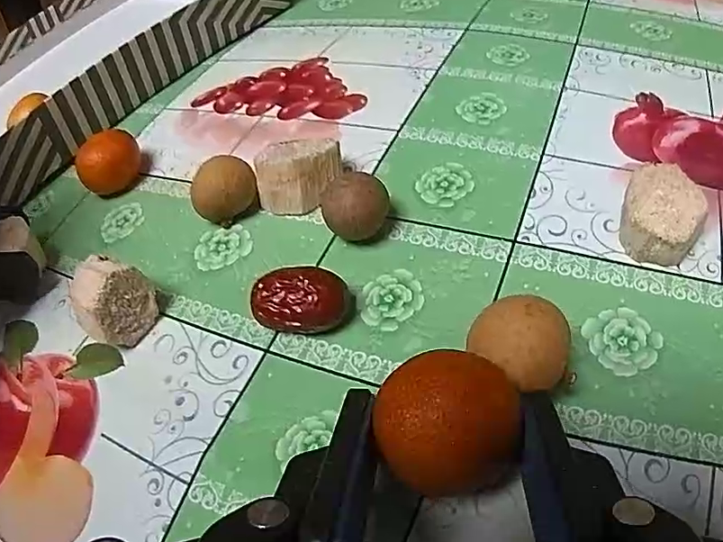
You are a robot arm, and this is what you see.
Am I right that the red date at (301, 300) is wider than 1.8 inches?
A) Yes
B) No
B
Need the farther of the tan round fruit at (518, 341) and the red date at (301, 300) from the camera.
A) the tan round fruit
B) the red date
B
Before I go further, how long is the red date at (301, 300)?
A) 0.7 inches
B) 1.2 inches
B
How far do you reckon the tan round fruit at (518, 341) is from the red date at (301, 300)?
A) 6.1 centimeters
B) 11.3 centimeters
A
